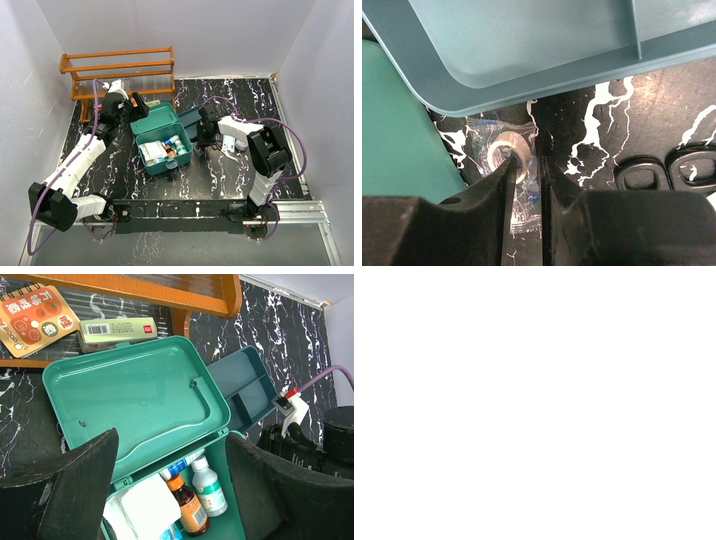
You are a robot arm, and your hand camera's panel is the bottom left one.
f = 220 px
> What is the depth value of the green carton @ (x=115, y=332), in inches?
12.5 inches
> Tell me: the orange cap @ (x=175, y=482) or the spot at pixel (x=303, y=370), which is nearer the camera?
the orange cap @ (x=175, y=482)
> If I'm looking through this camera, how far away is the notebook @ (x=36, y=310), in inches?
12.2 inches
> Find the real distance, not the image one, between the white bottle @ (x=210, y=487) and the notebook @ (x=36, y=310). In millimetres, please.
382 millimetres
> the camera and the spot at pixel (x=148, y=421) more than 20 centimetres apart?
yes
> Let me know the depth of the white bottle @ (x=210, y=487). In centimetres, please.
36.3 centimetres
